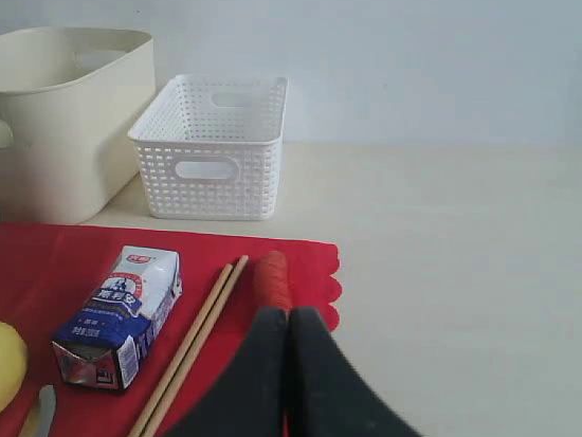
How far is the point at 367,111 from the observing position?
0.67 metres

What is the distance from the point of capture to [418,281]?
450mm

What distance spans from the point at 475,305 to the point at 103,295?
28.5 centimetres

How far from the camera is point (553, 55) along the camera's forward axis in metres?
0.61

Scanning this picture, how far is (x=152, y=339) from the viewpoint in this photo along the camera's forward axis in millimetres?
363

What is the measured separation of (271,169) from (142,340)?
0.692 ft

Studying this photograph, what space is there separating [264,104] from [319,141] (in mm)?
89

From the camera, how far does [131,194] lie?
0.57 metres

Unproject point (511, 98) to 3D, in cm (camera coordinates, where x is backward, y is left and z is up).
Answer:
(-64.9, -27.2, 14.8)

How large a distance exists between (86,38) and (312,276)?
42.2cm

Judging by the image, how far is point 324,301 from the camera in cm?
42.4

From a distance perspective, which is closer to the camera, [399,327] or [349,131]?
[399,327]

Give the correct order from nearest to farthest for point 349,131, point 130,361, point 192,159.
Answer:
point 130,361, point 192,159, point 349,131

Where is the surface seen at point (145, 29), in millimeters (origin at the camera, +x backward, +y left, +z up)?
(-631, 178, 231)

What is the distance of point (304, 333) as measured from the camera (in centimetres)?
10.2

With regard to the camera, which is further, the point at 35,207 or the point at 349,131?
the point at 349,131

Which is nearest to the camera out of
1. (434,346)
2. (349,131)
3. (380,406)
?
(380,406)

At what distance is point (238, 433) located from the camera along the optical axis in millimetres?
71

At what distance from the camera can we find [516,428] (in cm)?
33.2

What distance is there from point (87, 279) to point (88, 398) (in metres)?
0.12

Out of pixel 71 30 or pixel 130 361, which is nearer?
pixel 130 361

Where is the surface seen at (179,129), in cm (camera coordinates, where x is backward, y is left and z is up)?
(-65.7, 14.2, 11.3)

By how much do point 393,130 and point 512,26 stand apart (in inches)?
7.06
